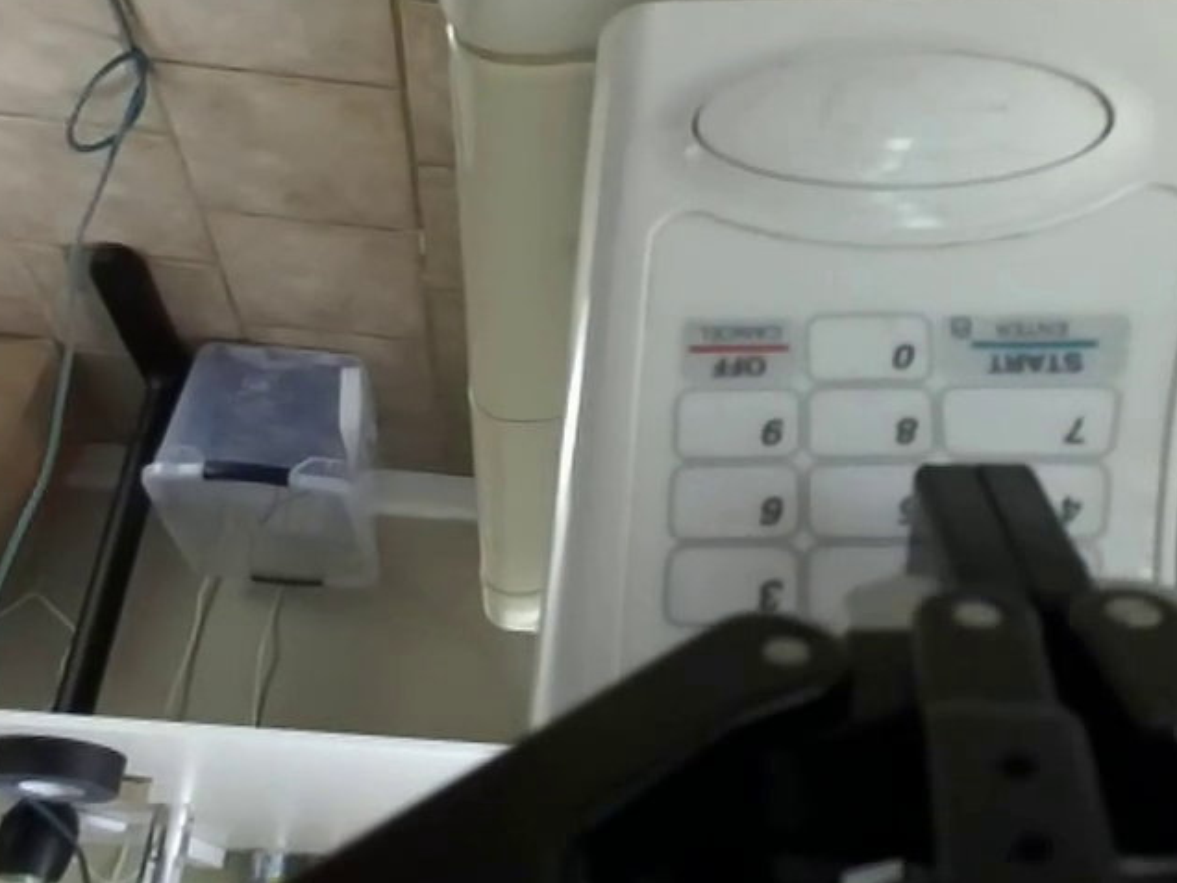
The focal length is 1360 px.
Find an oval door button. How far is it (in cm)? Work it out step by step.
Position in the image: (902, 121)
Edges: (694, 118), (1111, 118)
Size in pixels = 1111 - 694 = 417 px
Actual size ~ 6.4 cm
Distance = focal length * actual size / size in pixels = 1360 * 6.4 / 417 = 20.9 cm
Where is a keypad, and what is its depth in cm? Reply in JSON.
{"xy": [735, 500], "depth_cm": 18.5}
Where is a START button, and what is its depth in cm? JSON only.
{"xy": [1033, 363], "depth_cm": 19.0}
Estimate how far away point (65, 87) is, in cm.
167.8
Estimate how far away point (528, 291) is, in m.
0.33
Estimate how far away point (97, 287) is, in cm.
202.9
